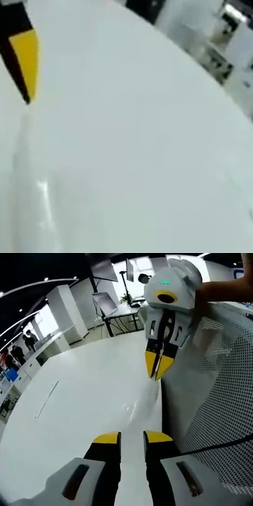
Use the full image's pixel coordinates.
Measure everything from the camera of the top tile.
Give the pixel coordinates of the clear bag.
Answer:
(22,193)

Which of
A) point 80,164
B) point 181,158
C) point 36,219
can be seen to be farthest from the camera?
point 181,158

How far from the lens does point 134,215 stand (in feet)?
1.149

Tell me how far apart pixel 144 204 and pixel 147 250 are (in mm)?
76

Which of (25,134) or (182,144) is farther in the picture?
(182,144)

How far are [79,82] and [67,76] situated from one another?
32 millimetres

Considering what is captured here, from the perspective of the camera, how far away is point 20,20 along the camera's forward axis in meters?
0.141

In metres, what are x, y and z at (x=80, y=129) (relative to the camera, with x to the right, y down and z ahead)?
(-0.080, 0.006, 0.441)

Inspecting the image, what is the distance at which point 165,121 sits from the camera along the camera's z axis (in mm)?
622

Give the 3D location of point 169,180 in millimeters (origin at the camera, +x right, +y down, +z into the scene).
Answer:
(82, 94, 451)

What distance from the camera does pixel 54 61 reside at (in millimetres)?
611

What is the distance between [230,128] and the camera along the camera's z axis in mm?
837

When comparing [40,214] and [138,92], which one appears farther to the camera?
[138,92]

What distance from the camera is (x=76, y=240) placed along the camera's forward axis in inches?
10.79

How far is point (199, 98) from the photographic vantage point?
0.901 meters

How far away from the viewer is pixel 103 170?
15.31 inches

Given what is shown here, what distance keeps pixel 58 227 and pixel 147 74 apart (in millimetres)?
644

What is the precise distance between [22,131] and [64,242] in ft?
0.626
